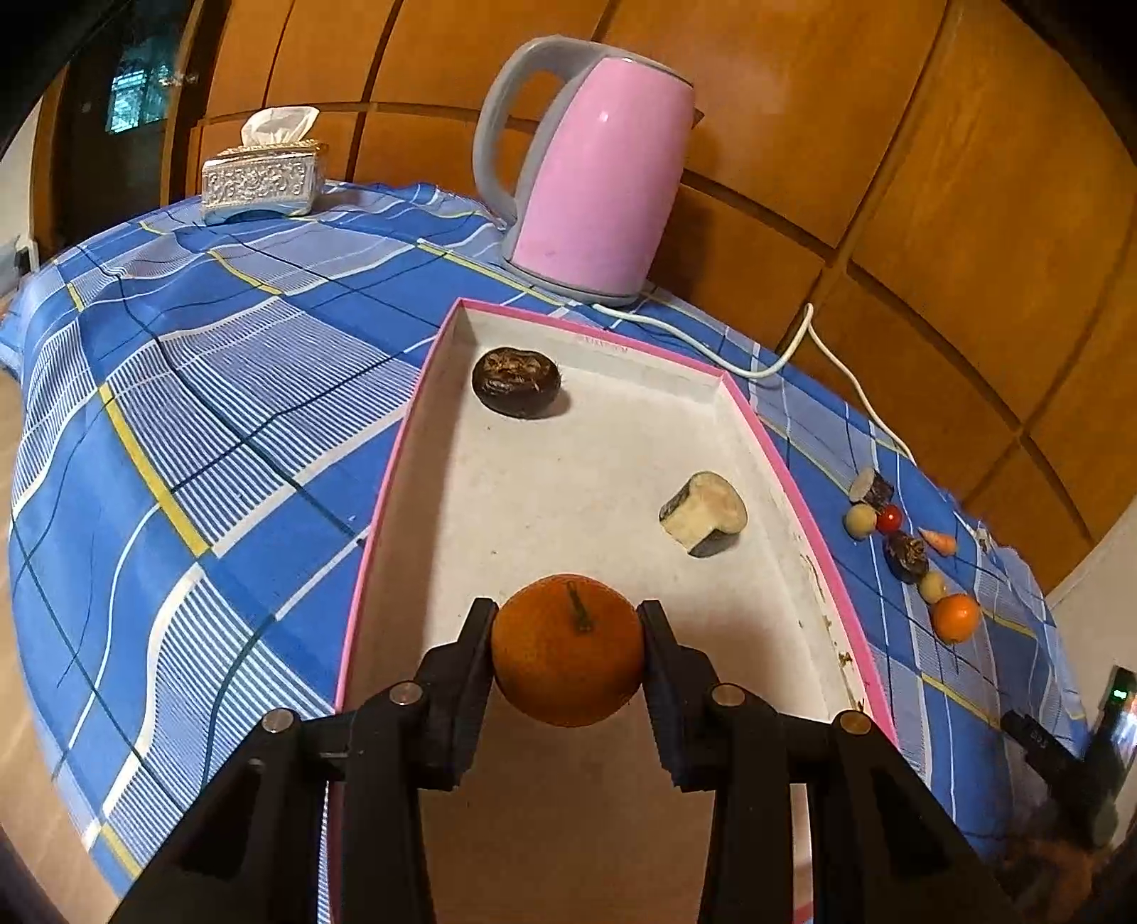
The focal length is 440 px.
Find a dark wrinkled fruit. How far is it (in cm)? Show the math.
Location: (517, 381)
Edge pixels: (471, 375), (560, 390)
Size in the image = sqrt((560 - 471)^2 + (390 - 375)^2) = 90 px
Physical size ≈ 4.4 cm
Distance from the camera = focal length * physical size / size in the image = 440 * 4.4 / 90 = 21.5 cm
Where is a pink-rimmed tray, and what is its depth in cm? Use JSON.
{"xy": [391, 485], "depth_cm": 12.9}
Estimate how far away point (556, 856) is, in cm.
8.9
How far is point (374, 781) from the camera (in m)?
0.051
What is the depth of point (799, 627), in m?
0.174
